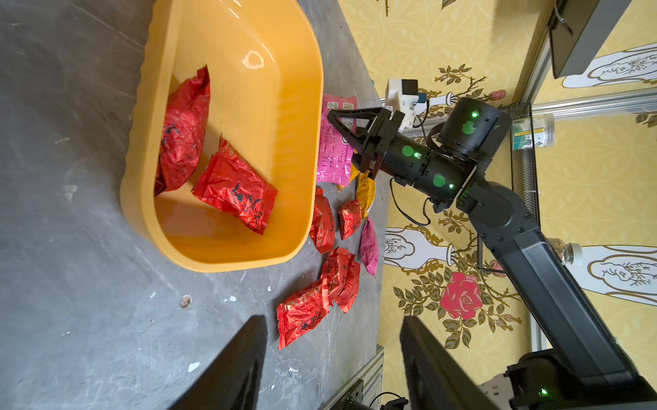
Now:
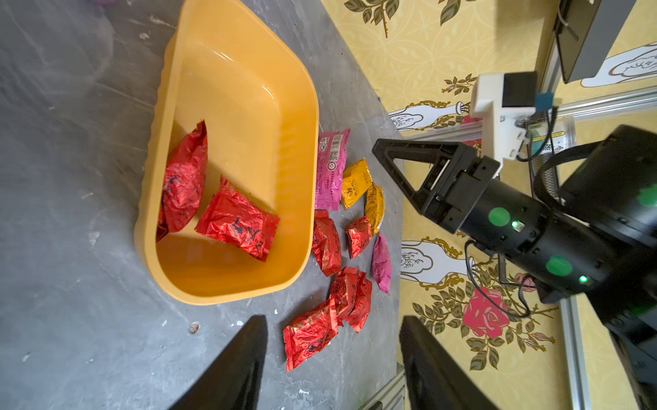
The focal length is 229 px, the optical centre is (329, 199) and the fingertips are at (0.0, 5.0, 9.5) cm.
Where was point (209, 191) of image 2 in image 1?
[207, 151]
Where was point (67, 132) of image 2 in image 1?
[35, 58]
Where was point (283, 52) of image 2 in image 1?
[291, 6]
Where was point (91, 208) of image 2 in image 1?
[67, 156]
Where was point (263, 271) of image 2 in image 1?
[261, 243]
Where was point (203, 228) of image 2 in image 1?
[200, 191]
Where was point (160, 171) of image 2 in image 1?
[159, 114]
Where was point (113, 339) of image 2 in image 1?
[94, 309]
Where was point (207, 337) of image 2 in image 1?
[199, 312]
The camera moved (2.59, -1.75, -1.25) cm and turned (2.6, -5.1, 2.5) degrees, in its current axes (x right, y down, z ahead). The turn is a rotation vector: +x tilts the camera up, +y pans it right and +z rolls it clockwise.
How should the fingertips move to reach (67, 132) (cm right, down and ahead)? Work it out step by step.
Match in image 1: (35, 58)
Lens distortion: small, but non-square pixels can throw off triangulation
Depth ≈ 16.0 cm
Right of the camera ≈ -18.4 cm
Down from the camera ≈ -4.4 cm
Offset = (right, down, depth) - fingertips = (-18.4, -4.4, 16.0) - (0.0, 5.0, 9.5) = (-18.4, -9.4, 6.5) cm
Is that point where the fingertips would close? no
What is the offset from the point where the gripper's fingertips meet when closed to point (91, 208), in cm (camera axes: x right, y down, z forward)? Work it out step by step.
Match in image 1: (67, 156)
Lens distortion: small, but non-square pixels can throw off triangulation
Depth ≈ 16.8 cm
Right of the camera = (x - centre x) · depth / focal length = (91 - 329) · 16.8 / 229 = -17.5 cm
Down from the camera = (y - centre y) · depth / focal length = (208 - 199) · 16.8 / 229 = 0.7 cm
Offset = (right, down, depth) - fingertips = (-17.5, 0.7, 16.8) - (0.0, 5.0, 9.5) = (-17.5, -4.3, 7.3) cm
Is that point where the fingertips would close? no
